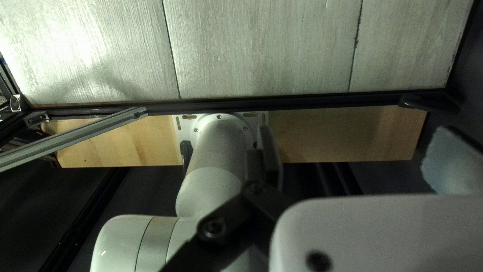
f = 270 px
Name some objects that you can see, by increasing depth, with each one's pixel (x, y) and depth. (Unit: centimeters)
- wooden board: [401, 44]; 42.9 cm
- wooden board: [238, 48]; 44.9 cm
- wooden board: [389, 133]; 51.3 cm

